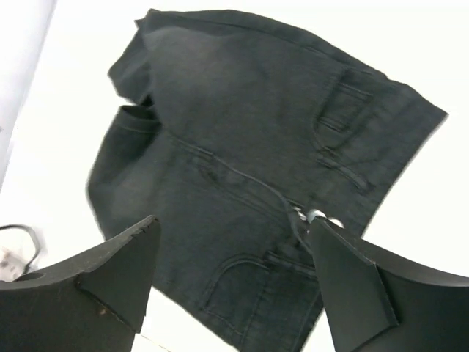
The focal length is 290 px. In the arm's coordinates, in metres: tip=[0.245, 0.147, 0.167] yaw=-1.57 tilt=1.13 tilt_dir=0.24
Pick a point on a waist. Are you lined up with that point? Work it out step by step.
Waist: pixel (353, 207)
Going straight down, the gripper lands at: (310, 233)
Offset right in the image ≈ 0.043 m
Offset up in the image ≈ 0.024 m
Image right, in the arm's axes = (cos(yaw), sin(yaw)) = (cos(-1.57), sin(-1.57)) = (0.001, -1.000)
Image up, in the arm's axes = (-sin(yaw), cos(yaw)) = (1.000, 0.001)
Move = offset right · image right + offset up · image up = 0.043 · (0.001, -1.000) + 0.024 · (1.000, 0.001) = (0.024, -0.043) m
Target = tip + move = (0.245, 0.147) + (0.024, -0.043) = (0.269, 0.104) m
Distance to move = √(0.024² + (-0.043)²) = 0.049 m
Lined up (within 0.02 m)? 0.049 ≥ 0.02, so no
